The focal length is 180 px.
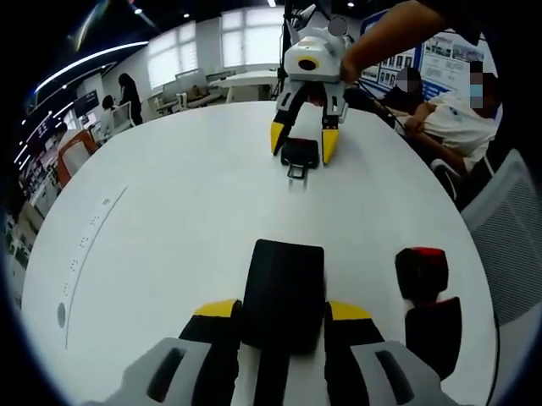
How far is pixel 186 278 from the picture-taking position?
0.437 feet

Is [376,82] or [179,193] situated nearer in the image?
[179,193]

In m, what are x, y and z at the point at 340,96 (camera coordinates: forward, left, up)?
(0.200, -0.085, 0.176)

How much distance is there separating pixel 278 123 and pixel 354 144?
0.508 ft

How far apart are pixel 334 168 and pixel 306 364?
231 mm

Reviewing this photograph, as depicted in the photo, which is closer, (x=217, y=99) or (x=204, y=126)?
(x=204, y=126)

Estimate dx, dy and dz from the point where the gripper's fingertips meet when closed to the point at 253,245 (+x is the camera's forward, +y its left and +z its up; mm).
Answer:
(42, 27, 36)

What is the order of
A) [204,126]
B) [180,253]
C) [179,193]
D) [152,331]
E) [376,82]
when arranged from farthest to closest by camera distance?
1. [376,82]
2. [204,126]
3. [179,193]
4. [180,253]
5. [152,331]

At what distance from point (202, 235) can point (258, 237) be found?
0.055 m

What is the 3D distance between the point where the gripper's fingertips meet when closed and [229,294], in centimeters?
4.4

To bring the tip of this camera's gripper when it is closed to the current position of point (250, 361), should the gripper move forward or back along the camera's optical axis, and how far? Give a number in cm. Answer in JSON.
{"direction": "back", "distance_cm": 2.1}

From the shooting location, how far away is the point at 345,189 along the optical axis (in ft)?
0.686

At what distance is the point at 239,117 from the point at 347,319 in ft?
1.508

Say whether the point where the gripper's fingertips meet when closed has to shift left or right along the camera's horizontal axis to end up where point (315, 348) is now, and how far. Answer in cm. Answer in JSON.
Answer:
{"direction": "right", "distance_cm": 2.1}

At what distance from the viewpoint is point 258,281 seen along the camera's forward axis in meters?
0.106

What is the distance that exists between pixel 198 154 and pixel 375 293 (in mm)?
310

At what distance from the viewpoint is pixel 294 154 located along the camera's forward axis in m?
0.221

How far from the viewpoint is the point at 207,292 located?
128 millimetres

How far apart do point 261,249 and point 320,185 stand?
0.128 metres

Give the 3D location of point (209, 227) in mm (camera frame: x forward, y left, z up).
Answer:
(169, 70, -8)

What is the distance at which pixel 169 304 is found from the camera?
117 mm

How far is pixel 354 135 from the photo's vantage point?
0.326 m

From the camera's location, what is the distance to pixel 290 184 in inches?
8.33

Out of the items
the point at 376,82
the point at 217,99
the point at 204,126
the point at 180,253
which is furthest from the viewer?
the point at 376,82

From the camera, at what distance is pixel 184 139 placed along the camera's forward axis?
1.043 ft

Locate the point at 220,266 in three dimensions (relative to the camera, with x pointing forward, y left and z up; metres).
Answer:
(0.143, 0.051, -0.039)

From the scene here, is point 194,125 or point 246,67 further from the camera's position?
point 246,67
